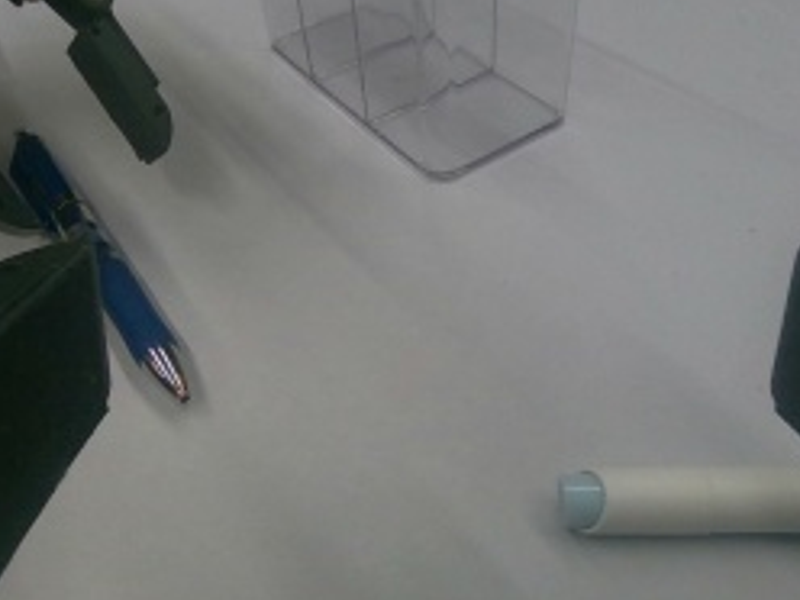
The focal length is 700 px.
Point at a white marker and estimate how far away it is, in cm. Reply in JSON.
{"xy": [695, 501], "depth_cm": 13.5}
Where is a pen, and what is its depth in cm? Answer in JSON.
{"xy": [62, 211], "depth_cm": 22.6}
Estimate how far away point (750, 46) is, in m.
0.274
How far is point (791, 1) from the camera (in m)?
0.297
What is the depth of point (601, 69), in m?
0.273
